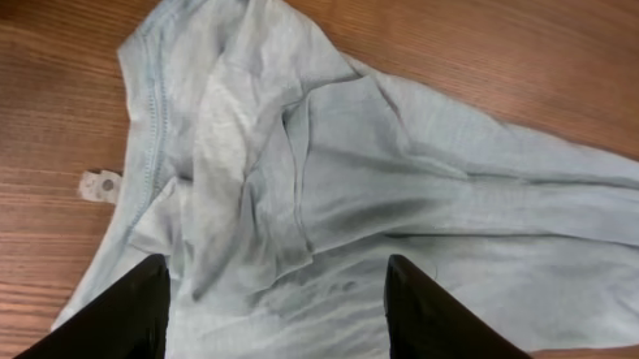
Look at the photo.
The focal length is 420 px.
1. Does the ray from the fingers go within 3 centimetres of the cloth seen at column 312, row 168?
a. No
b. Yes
a
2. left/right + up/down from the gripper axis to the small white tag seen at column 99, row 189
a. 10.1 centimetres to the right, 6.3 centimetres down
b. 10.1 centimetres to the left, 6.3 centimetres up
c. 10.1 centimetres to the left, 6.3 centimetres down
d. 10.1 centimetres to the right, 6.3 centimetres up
c
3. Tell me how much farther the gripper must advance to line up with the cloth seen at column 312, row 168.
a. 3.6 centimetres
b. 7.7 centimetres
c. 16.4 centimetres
c
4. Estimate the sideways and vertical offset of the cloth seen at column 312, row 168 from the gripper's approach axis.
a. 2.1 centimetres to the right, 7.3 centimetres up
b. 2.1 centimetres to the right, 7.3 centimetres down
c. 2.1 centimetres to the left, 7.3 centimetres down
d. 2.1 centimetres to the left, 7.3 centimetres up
b
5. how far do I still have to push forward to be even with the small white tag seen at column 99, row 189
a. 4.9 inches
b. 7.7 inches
a
